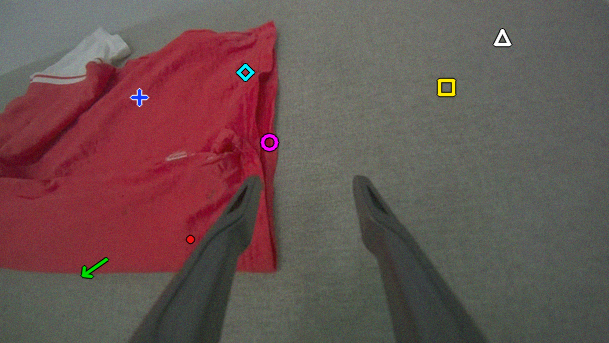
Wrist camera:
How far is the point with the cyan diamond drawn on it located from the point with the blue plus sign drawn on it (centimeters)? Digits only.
10.9
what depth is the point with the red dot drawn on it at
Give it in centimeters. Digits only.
15.2
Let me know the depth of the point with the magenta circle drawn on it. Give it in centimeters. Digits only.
18.2
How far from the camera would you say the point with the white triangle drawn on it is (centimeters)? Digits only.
19.3
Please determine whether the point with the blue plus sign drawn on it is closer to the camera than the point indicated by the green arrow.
no
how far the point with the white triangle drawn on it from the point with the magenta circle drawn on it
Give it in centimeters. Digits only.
22.0
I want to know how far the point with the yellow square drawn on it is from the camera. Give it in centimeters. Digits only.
17.9
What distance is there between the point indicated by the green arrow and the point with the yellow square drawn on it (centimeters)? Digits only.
32.2
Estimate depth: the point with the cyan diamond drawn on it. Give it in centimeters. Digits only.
22.0
